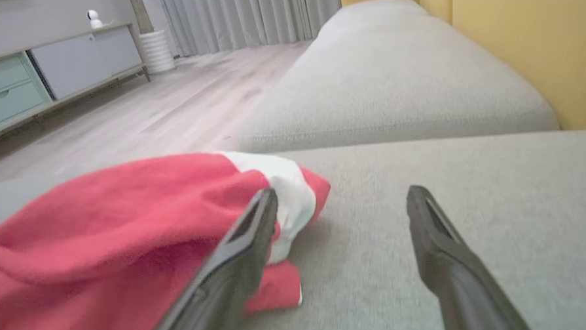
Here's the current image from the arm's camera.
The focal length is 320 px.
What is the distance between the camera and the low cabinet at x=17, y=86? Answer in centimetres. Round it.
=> 199 centimetres
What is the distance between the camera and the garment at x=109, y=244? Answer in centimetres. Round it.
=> 17 centimetres
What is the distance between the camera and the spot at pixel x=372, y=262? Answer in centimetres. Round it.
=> 21 centimetres
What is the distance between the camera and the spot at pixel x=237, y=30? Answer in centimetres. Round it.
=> 373 centimetres
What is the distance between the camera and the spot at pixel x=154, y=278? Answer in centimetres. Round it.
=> 18 centimetres
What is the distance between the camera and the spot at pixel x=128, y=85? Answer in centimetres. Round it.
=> 308 centimetres
